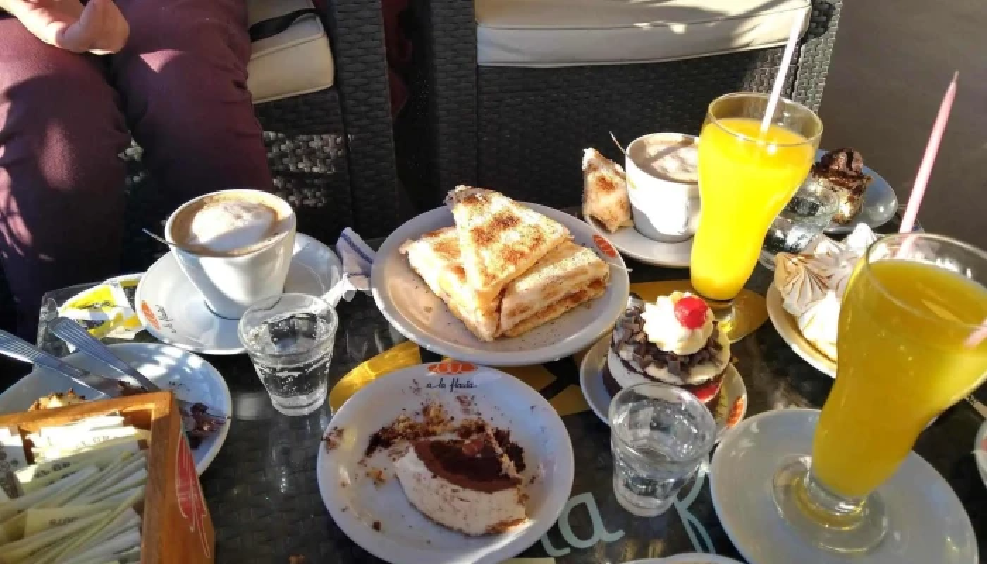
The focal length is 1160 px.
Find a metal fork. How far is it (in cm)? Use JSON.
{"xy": [110, 357], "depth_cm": 79.7}
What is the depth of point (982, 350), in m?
0.635
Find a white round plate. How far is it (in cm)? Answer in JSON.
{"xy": [456, 336], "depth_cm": 86.2}
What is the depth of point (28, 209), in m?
1.038
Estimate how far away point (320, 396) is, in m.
0.814
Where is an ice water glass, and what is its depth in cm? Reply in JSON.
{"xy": [656, 444], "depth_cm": 75.7}
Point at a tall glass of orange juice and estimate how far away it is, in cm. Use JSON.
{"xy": [745, 191], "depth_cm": 83.2}
